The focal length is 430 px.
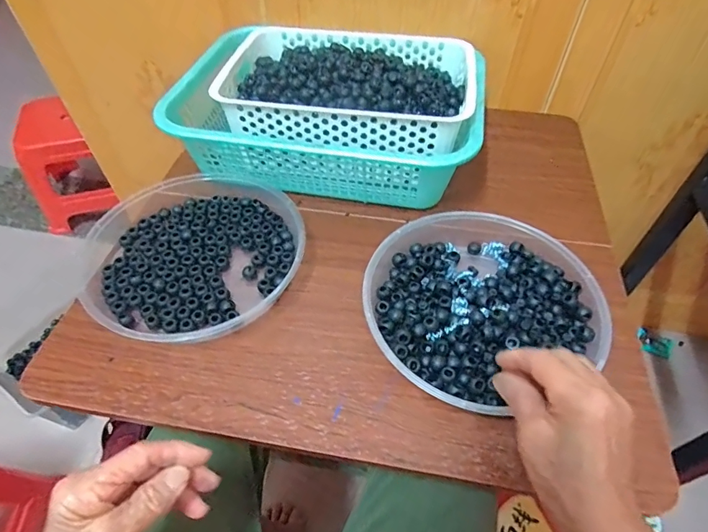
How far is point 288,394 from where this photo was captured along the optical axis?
400mm

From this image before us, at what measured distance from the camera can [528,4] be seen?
2.033ft

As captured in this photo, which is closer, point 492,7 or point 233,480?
point 233,480

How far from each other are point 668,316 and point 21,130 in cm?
178.4

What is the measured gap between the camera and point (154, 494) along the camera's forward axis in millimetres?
285

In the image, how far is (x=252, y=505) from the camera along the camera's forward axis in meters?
0.45

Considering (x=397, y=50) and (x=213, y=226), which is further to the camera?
(x=397, y=50)

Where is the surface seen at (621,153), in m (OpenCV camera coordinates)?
(0.466, -0.195, 0.752)

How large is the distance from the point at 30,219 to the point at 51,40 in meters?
0.72

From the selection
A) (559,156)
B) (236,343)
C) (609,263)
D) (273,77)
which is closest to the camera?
(236,343)

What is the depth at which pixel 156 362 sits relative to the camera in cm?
41.6

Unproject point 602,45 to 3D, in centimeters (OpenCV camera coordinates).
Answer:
(36.9, -32.7, 64.1)

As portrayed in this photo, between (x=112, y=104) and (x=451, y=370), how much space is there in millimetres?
874

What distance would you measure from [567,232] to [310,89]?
0.38 meters

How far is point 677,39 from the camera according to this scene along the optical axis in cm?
62.2

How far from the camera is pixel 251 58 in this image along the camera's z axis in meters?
0.62

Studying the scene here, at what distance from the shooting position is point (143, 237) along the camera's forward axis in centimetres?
50.9

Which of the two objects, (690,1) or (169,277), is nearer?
(169,277)

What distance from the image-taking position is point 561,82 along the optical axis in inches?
27.10

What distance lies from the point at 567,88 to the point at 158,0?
2.301ft

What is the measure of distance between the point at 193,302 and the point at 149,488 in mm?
197

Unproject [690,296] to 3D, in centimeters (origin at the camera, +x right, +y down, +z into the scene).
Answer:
(78.6, 7.2, 100.8)

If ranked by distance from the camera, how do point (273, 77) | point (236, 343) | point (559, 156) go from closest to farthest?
point (236, 343), point (273, 77), point (559, 156)
